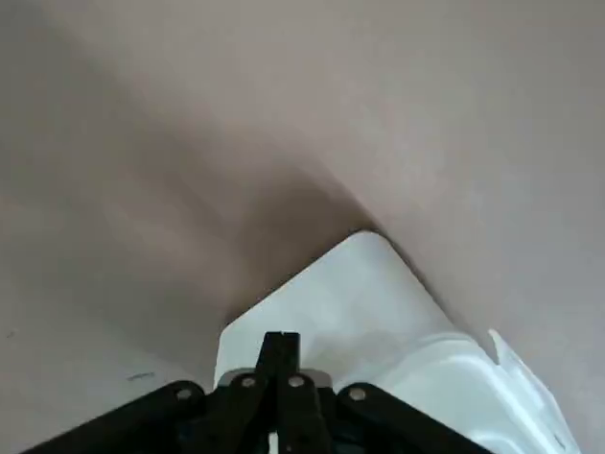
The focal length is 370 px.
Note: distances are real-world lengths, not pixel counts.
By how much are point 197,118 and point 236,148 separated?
0.025 m

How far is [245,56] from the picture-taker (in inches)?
7.04

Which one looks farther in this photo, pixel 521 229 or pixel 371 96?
pixel 521 229

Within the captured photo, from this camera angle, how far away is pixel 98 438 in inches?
3.34

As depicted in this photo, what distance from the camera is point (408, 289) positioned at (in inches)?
7.09

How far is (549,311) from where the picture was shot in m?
0.294

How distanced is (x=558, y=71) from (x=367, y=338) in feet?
0.592

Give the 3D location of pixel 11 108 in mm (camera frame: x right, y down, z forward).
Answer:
(-137, -56, 175)

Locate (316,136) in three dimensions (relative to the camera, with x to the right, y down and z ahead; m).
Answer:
(0.008, -0.049, 0.202)

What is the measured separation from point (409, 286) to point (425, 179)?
0.074m

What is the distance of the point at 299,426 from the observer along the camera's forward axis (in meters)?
0.080

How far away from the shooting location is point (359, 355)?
0.152 meters

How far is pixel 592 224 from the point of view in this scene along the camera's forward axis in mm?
258

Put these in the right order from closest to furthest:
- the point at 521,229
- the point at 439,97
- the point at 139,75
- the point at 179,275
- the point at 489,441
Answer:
the point at 489,441
the point at 139,75
the point at 439,97
the point at 179,275
the point at 521,229

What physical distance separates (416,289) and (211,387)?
0.184 meters

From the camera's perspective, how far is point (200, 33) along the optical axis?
172 mm

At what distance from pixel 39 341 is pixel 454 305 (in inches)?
11.31

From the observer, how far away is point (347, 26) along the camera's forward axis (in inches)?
7.04

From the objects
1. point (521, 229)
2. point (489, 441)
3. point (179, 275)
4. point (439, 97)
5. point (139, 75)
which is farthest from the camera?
point (521, 229)

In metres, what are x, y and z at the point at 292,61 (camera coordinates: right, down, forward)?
(-0.005, -0.081, 0.183)

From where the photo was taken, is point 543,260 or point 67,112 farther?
point 543,260

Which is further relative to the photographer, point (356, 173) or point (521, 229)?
point (521, 229)

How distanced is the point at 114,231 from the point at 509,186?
24.1 centimetres
